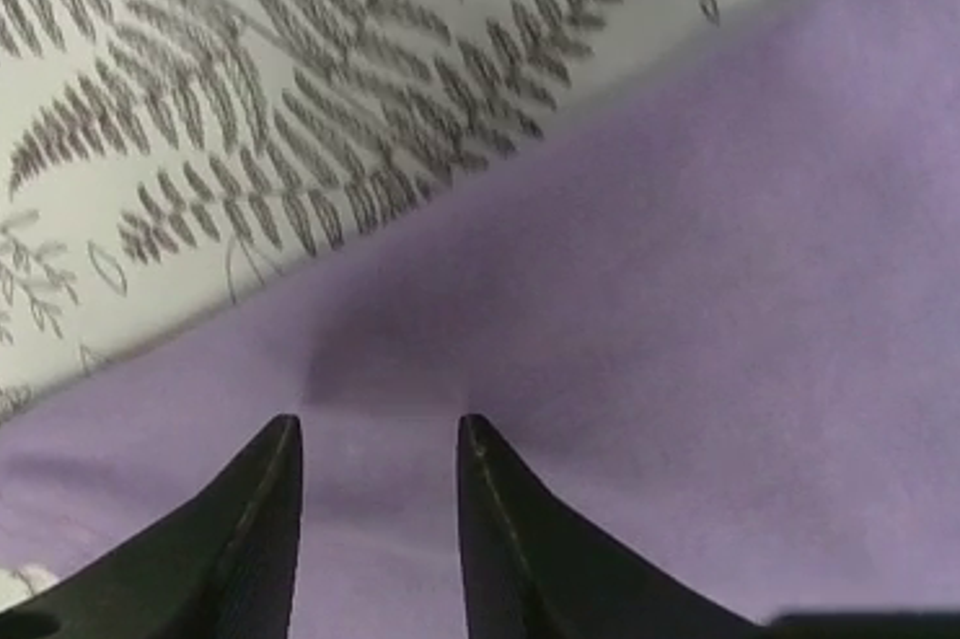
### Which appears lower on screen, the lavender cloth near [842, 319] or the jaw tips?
the jaw tips

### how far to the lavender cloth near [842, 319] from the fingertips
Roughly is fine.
6 centimetres

